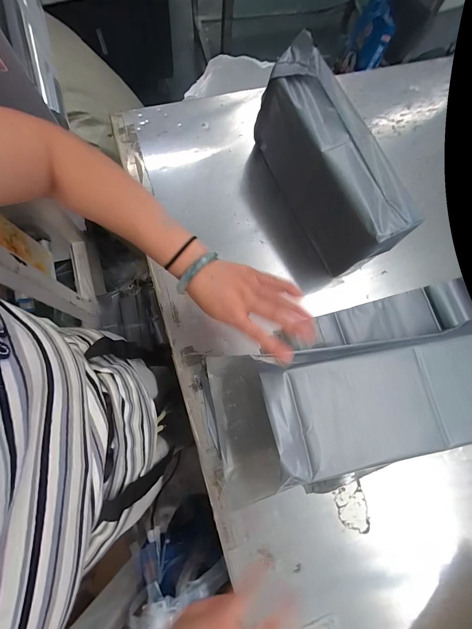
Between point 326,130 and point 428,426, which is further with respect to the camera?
point 326,130

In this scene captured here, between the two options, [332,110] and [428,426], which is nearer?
[428,426]

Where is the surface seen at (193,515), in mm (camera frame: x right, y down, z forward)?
(-103, 487, 660)

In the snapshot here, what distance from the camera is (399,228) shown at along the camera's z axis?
350mm

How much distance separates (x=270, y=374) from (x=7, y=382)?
0.249 meters

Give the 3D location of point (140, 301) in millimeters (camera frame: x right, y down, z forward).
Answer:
(-358, -48, 1019)

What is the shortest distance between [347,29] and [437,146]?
1.611 metres

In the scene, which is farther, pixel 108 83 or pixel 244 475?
pixel 108 83

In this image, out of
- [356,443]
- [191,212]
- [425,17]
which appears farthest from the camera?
[425,17]

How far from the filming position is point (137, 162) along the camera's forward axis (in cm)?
49.6

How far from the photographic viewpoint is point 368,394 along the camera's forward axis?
0.328 meters

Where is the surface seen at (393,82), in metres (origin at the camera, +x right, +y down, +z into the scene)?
(0.315, -0.463, 0.544)

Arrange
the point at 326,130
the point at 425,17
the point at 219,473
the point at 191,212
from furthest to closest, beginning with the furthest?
the point at 425,17 → the point at 191,212 → the point at 219,473 → the point at 326,130

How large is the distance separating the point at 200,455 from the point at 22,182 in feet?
1.321

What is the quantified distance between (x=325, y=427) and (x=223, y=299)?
19.2cm

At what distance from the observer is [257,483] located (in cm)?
36.0

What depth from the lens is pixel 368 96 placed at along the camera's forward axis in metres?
0.541

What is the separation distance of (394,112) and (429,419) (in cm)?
57.1

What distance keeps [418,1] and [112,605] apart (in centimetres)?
225.5

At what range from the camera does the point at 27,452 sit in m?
0.176

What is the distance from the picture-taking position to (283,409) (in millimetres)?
317

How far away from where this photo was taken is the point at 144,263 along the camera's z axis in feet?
4.209

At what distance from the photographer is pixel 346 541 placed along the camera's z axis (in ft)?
1.291
